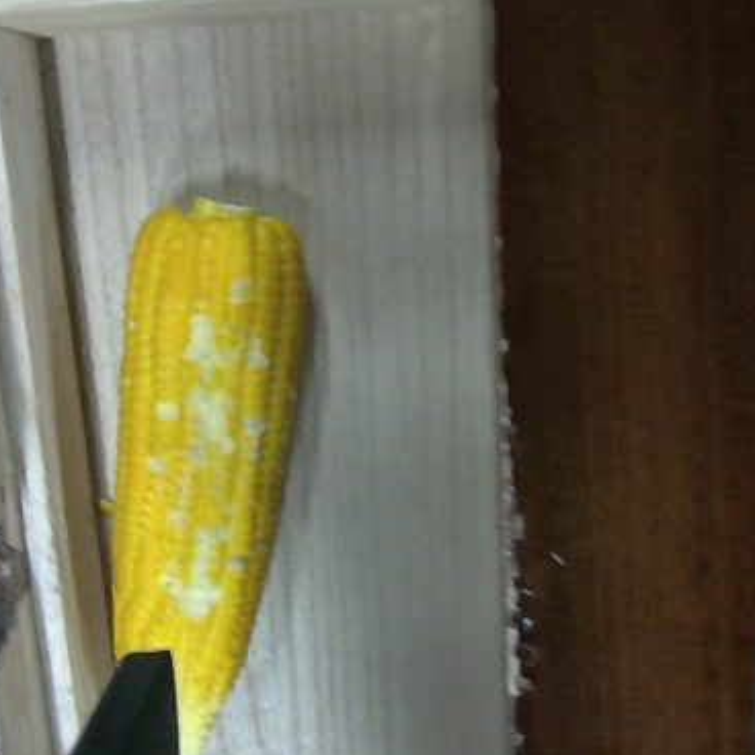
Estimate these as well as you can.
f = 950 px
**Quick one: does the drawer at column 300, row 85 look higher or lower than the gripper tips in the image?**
higher

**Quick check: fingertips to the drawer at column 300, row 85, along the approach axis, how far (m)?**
0.151 m

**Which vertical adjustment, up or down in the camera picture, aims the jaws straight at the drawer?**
up

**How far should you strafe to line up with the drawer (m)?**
left 0.040 m

